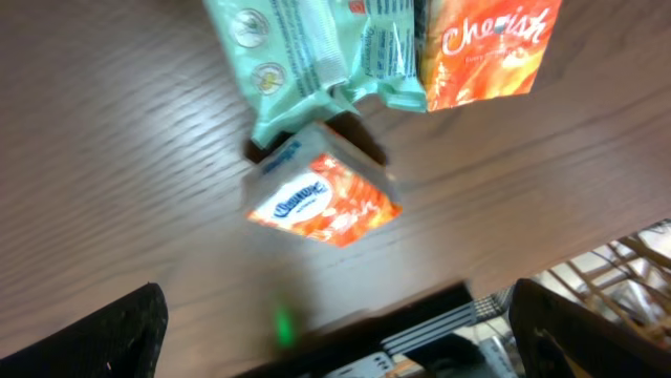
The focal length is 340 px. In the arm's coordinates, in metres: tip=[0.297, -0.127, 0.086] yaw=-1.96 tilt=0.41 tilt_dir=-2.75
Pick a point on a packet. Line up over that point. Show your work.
Packet: pixel (322, 197)
Spot straight below the gripper: (284, 162)
Offset right in the picture ≈ 0.014 m
Offset up in the picture ≈ -0.017 m
Picture right, in the arm's axes = (cos(yaw), sin(yaw)) = (cos(-1.96), sin(-1.96)) = (-0.379, -0.925)
Picture up, in the arm's axes = (-sin(yaw), cos(yaw)) = (0.925, -0.379)
Move = offset right × picture right + offset up × picture up = 0.014 × (-0.379, -0.925) + (-0.017) × (0.925, -0.379) = (-0.021, -0.007) m
New position = tip + move = (0.297, -0.127) + (-0.021, -0.007) = (0.276, -0.134) m
Length of the move = √((-0.021)² + (-0.007)²) = 0.022 m
Lined up before the move (within 0.02 m)? 0.022 ≥ 0.02, so no
